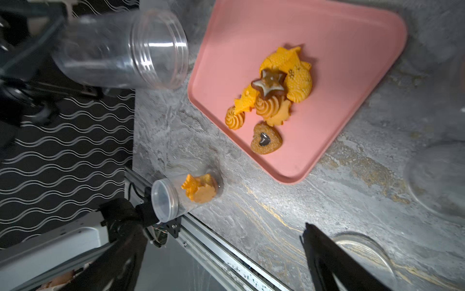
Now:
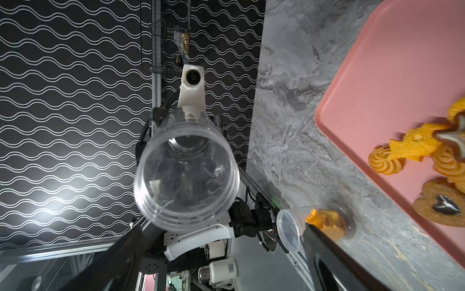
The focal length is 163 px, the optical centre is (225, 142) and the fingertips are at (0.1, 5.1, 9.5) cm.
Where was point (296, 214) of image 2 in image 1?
[171, 182]
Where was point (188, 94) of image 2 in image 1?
out of view
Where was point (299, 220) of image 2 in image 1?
[174, 188]
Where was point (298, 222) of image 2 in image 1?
[172, 190]
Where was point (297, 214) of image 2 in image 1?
[171, 182]
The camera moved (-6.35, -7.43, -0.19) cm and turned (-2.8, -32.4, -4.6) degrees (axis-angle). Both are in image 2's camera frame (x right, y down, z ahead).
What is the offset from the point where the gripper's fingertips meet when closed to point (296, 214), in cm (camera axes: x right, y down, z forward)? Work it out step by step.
Match in image 1: (171, 182)
Lens distortion: small
Without the rotation = (171, 182) rotated by (2.8, 32.4, 4.6) degrees = (263, 172)
Parallax in y = 172 - 214 = -42 px
Pixels from centre = 172 - 142 = 30 px
Depth = (focal length × move down - pixels from centre × move ahead) / parallax = (163 × (-7.43) - 30 × (-0.19)) / (-42) = (-1211.09 - (-5.7)) / (-42) = -1205.39 / (-42) = 28.7 cm
Right of the camera ≈ 12.6 cm
Down from the camera ≈ 11.8 cm
Offset = (right, down, depth) - fingertips = (12.6, 11.8, 28.7) - (0.1, 5.1, 9.5) = (12.5, 6.7, 19.2) cm
Between the fingers? no
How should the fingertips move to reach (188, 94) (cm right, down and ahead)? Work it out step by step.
Match in image 1: out of view, so can't triangulate
Depth by eye ≈ 25.8 cm
Right of the camera ≈ -5.8 cm
Down from the camera ≈ -7.1 cm
Offset = (right, down, depth) - fingertips = (-5.8, -7.1, 25.8) - (0.1, 5.1, 9.5) = (-5.9, -12.2, 16.3) cm
Between the fingers? no
